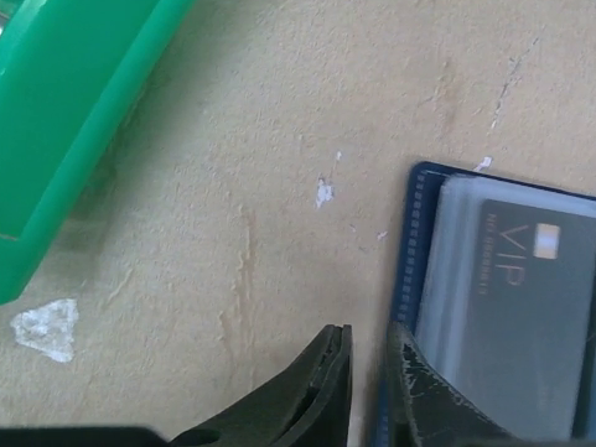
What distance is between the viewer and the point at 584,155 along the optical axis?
0.176 metres

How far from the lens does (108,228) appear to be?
16.0cm

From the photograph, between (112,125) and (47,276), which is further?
(47,276)

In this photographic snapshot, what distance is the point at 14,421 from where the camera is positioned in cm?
15.8

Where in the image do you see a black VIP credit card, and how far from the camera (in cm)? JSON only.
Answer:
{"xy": [533, 303], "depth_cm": 16.2}

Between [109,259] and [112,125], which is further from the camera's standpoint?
[109,259]

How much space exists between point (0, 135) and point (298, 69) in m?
0.081

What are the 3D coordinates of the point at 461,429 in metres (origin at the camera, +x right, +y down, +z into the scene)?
(0.023, 0.030, 0.072)

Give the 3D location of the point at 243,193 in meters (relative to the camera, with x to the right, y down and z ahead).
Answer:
(-0.015, -0.009, 0.164)

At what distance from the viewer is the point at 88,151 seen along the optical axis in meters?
0.129

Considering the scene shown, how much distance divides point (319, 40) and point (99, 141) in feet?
0.238

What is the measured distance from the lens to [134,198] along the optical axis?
0.161 m

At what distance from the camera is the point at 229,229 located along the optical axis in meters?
0.163

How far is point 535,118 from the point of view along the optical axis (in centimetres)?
17.4

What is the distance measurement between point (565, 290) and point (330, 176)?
0.282 feet

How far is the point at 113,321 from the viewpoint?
6.31 inches

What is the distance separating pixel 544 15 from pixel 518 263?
87 millimetres

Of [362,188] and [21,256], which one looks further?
[362,188]
